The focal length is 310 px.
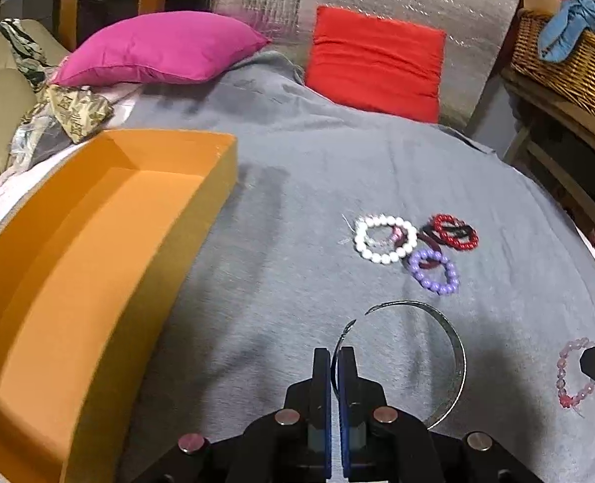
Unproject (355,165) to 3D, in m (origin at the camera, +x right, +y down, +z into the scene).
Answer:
(0.084, -0.114, 0.435)

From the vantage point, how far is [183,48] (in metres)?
0.424

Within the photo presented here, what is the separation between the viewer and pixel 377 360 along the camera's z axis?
0.704 ft

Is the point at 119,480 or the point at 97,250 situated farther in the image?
the point at 97,250

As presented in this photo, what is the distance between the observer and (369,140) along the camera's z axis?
20.47 inches

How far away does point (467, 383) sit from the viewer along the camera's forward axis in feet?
0.660

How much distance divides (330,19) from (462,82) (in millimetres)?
496

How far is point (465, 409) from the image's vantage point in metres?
0.184

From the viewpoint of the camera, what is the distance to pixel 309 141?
47.9 centimetres

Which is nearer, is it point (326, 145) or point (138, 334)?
point (138, 334)

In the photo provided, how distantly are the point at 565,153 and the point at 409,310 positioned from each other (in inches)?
43.70

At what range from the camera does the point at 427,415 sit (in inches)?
7.16

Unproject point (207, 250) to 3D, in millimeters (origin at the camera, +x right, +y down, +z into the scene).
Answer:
(-87, 7, 284)

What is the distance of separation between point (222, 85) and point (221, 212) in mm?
363

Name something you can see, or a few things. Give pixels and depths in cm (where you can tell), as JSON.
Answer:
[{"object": "white bead bracelet", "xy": [386, 238]}, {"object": "open orange box", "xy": [81, 285], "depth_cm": 22.9}, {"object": "wicker basket", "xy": [581, 67]}, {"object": "red cushion", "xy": [378, 62], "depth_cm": 75.5}, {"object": "silver open bangle", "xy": [458, 359]}, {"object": "grey cloth", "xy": [279, 236], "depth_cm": 30.8}]

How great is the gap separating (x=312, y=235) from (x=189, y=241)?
12.3cm

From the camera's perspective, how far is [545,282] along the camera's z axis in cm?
31.2

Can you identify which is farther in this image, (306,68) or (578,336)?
(306,68)
